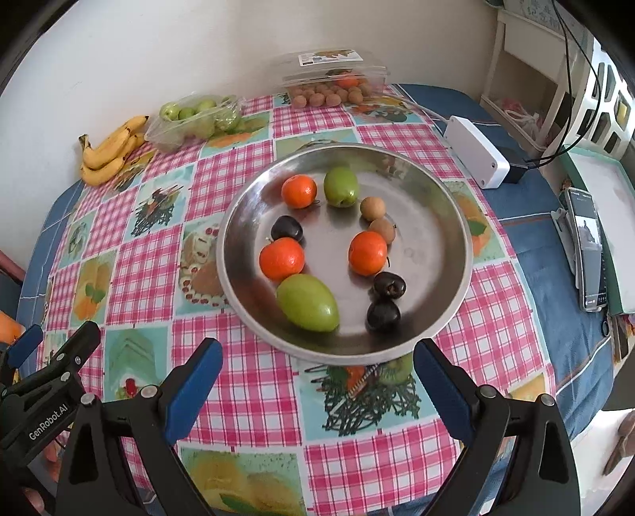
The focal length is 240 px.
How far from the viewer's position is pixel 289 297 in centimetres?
18.7

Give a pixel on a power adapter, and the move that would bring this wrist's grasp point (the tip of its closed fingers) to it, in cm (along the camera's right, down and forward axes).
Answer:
(476, 157), offset (21.2, -19.0, 11.6)

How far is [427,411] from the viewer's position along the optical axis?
0.531ft

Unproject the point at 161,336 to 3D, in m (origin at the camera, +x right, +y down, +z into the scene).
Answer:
(-0.164, 0.067, 0.214)

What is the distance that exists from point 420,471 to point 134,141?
71.4 cm

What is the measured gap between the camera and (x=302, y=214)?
25.8cm

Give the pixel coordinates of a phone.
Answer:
(589, 254)

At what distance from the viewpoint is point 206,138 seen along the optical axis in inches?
13.82

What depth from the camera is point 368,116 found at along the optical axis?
0.327m

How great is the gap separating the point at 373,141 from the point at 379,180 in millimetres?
89

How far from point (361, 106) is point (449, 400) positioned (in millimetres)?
439

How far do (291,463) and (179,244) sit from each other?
0.855ft

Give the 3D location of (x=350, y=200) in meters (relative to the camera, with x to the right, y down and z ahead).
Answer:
(0.034, -0.072, 0.234)

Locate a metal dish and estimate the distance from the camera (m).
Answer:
[445, 206], 0.216 m

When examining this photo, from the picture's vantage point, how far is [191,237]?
26.3 centimetres

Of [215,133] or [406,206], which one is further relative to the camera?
[215,133]

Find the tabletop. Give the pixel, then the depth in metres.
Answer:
(246,393), 0.185 metres

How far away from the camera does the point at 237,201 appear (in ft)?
0.768

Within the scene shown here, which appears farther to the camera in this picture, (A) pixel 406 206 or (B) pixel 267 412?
(A) pixel 406 206

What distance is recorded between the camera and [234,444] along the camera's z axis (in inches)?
6.45

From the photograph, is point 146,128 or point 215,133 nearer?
point 215,133
